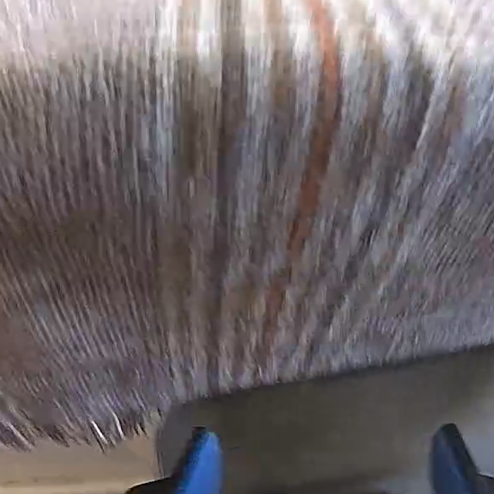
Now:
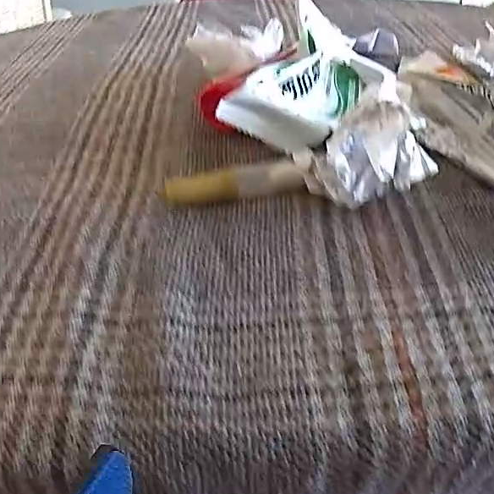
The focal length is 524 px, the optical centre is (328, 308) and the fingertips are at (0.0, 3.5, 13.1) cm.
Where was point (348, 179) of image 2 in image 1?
out of view
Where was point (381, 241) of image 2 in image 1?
out of view
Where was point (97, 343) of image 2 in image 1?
out of view
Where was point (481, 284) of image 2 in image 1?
out of view
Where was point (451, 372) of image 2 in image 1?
[388, 10]
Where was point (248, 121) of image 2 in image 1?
out of view
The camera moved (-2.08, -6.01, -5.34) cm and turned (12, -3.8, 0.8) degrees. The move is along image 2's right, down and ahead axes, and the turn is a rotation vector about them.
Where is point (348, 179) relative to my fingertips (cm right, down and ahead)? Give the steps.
Same point in image 1: out of view, so can't triangulate
Depth ≈ 19.8 cm
Right of the camera = (x - centre x) * depth / focal length = (348 - 328) * 19.8 / 524 = 0.8 cm
Down from the camera = (y - centre y) * depth / focal length = (179 - 308) * 19.8 / 524 = -4.9 cm
Offset = (right, down, depth) - fingertips = (0.8, -4.9, 19.8) - (0.0, 3.5, 13.1) = (0.8, -8.4, 6.7) cm
Would closing now pinch that exact spot? no
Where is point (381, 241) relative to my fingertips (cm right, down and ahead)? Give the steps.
Same point in image 1: out of view, so can't triangulate
Depth ≈ 20.1 cm
Right of the camera = (x - centre x) * depth / focal length = (381 - 328) * 20.1 / 524 = 2.0 cm
Down from the camera = (y - centre y) * depth / focal length = (241 - 308) * 20.1 / 524 = -2.6 cm
Offset = (right, down, depth) - fingertips = (2.0, -2.6, 20.1) - (0.0, 3.5, 13.1) = (2.0, -6.1, 7.0) cm
Would closing now pinch that exact spot? no
